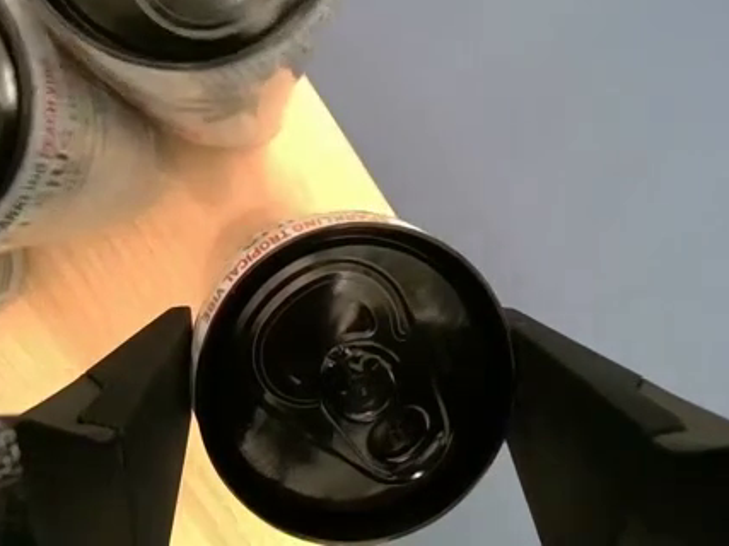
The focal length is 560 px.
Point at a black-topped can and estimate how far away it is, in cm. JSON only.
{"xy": [354, 379], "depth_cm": 9.7}
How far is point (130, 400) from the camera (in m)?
0.069
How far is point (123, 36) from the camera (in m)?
0.089
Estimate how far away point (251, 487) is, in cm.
9.4
